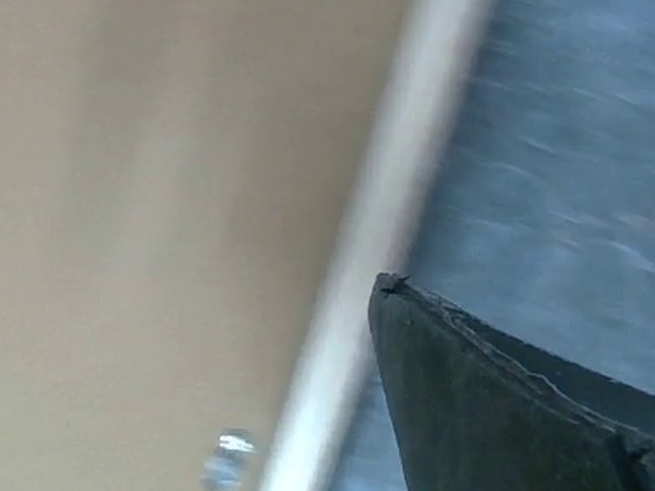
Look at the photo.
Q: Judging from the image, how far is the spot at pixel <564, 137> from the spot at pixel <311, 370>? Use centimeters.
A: They're about 10.2 centimeters apart.
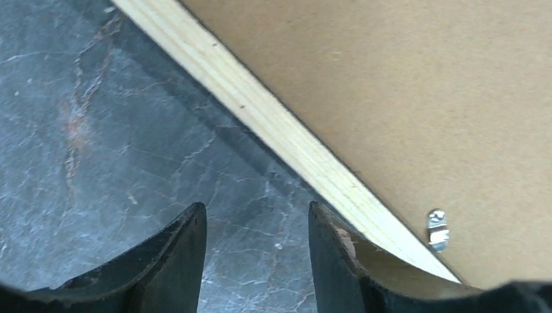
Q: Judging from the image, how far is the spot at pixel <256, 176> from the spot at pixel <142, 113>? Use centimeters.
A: They're about 5.6 centimeters apart.
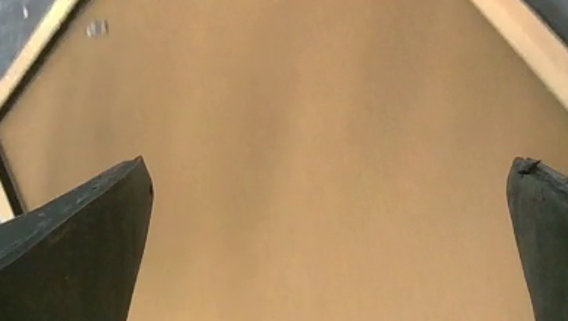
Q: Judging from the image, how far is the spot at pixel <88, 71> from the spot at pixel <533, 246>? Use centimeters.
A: They're about 34.3 centimeters apart.
